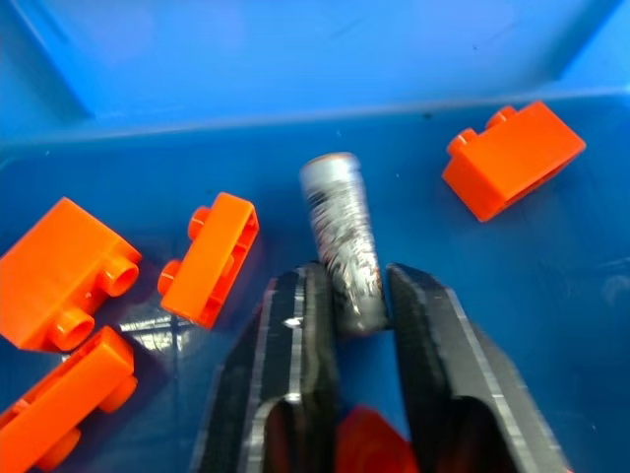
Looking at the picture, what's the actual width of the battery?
About 14 millimetres
